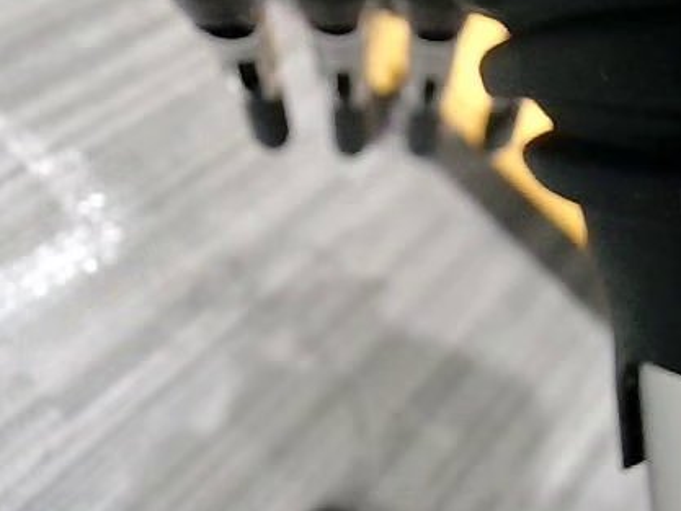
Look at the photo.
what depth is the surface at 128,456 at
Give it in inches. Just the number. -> 19.6
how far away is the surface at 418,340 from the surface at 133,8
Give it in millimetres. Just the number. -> 592
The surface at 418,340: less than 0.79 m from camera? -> Yes.
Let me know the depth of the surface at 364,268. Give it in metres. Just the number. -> 0.585
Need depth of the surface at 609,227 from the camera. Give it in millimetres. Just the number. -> 63
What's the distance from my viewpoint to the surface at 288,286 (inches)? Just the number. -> 22.4
